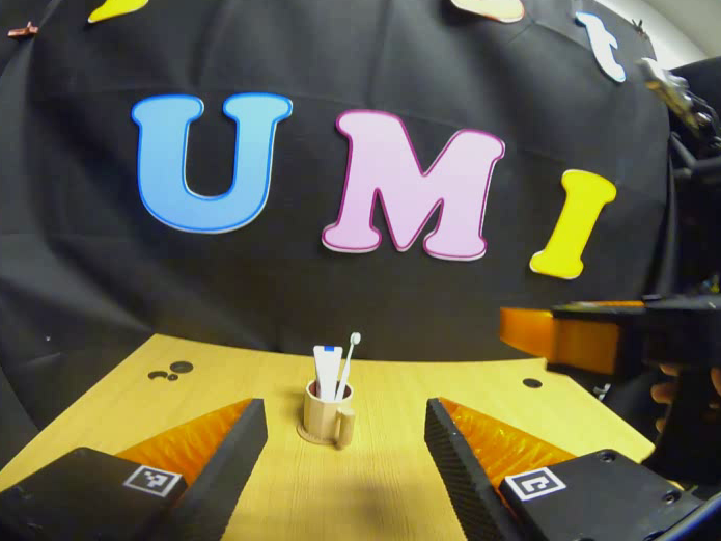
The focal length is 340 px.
Along the camera's viewing axis, the point at (344,324) is 742 mm out.
The distance from the point at (297,206) to the point at (380,162) is 192 mm.
The estimated depth of the point at (455,55) from the camera is 556 mm.
Out of the point at (380,162) and the point at (216,355), closest to the camera is the point at (380,162).
The range from the camera to the point at (297,206) is 631 mm.
In the real scene, the point at (455,55) and the point at (344,324) are separated by 732 mm, point to point.
The scene depth at the point at (313,227) is 653 mm.
The point at (334,96) lies at roughly 566 mm from the camera.
